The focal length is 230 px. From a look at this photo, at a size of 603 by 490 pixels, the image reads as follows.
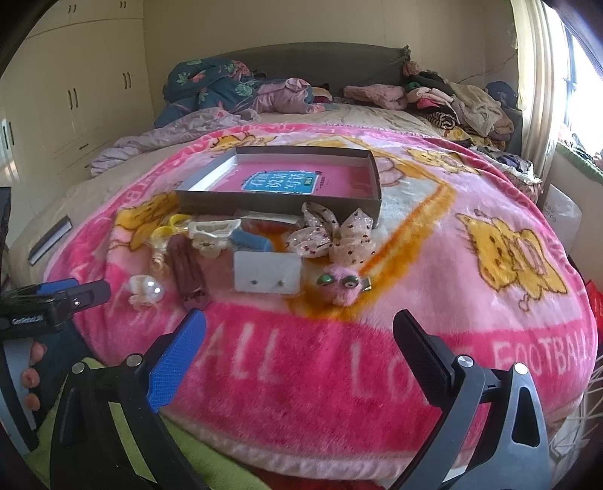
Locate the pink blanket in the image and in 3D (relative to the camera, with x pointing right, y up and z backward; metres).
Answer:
(433,302), at (0.134, -0.054, -0.198)

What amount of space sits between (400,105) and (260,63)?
4.338 ft

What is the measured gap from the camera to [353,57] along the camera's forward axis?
147.9 cm

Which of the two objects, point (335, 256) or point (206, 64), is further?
point (206, 64)

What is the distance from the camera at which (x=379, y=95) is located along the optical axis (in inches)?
52.97

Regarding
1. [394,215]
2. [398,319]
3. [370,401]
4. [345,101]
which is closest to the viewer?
[398,319]

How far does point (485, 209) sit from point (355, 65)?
193.4cm

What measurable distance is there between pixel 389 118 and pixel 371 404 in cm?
133.7

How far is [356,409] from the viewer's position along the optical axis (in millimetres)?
144

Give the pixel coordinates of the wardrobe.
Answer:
(75,87)

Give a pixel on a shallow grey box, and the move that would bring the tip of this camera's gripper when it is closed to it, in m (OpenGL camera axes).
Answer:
(371,205), offset (0.086, 0.087, -0.138)

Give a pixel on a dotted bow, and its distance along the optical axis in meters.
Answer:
(332,234), 0.249 meters

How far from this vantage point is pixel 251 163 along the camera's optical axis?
0.482 meters

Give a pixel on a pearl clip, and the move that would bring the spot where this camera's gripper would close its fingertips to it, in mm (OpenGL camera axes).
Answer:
(145, 288), offset (-160, -6, -69)

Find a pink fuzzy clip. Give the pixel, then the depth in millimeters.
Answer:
(341,287), 197 millimeters

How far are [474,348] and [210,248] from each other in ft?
0.985

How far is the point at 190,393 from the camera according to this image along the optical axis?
15.9 centimetres

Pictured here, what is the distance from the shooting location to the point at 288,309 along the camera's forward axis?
211mm

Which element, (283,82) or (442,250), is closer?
(442,250)

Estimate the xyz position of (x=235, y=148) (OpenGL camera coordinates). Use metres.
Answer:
(-0.147, 0.226, -0.481)

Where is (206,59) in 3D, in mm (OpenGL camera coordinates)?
(-651, 1314, -1114)

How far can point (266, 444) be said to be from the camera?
0.451ft

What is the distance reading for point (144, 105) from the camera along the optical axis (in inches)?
77.39
